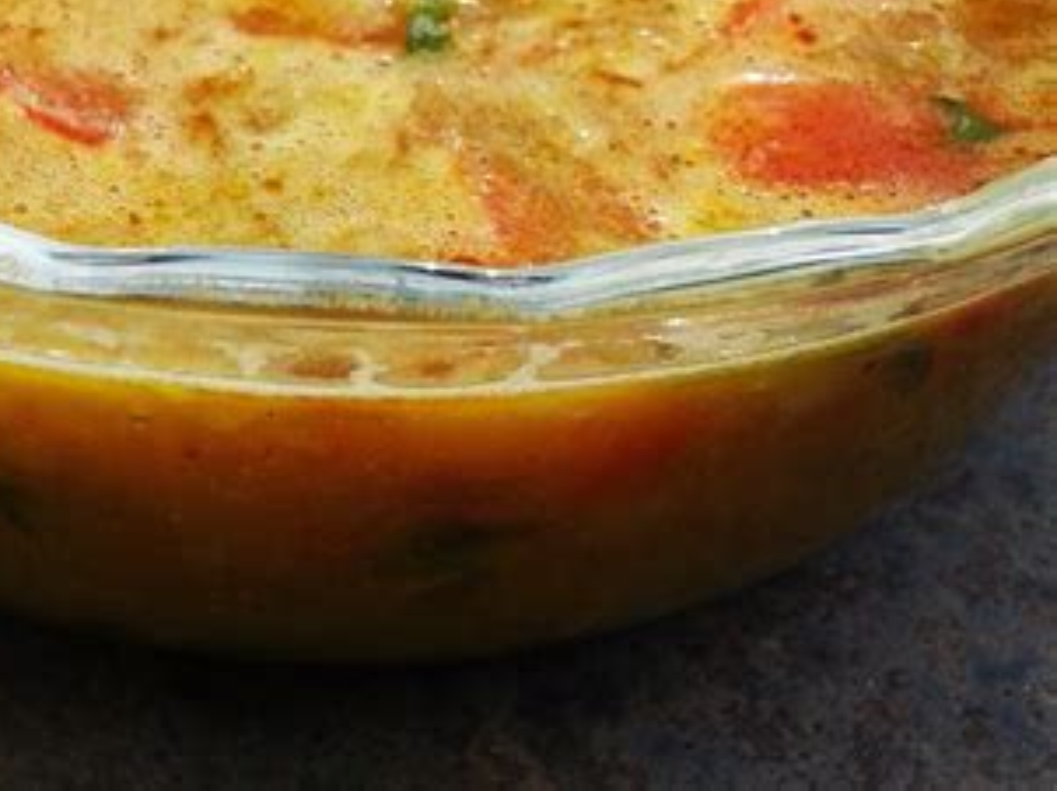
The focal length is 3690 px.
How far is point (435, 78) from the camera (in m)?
0.350
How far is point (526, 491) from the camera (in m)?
0.316
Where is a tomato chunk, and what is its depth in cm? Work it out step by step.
Pixel: (838, 138)
Edges: (712, 124), (981, 169)
Size in pixels = √((981 − 712)² + (169 − 124)²) = 273 px
True size ≈ 2.6 cm
Depth = focal length × true size ÷ size in pixels = 3690 × 2.6 ÷ 273 = 35.1 cm
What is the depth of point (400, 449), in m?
0.310
